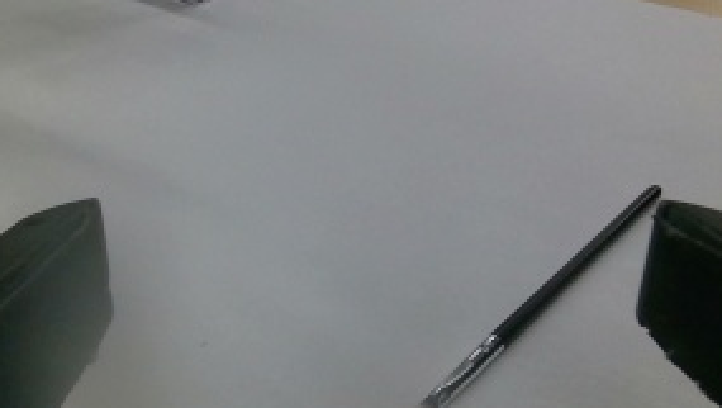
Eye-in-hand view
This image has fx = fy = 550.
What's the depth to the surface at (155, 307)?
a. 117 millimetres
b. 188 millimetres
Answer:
b.
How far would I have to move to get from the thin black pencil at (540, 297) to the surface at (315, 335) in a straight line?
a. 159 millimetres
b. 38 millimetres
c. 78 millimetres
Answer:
c.
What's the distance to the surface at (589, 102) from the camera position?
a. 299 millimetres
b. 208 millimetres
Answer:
a.
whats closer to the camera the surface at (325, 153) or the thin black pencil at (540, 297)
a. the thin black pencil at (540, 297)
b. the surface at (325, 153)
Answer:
a.
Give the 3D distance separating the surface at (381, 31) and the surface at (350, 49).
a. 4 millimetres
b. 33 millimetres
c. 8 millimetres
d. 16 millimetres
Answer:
b.
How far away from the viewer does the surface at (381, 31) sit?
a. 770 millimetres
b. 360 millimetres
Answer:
b.
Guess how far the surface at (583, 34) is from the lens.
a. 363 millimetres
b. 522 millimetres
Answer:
a.
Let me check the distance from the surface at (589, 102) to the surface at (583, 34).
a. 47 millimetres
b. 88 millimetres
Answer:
b.
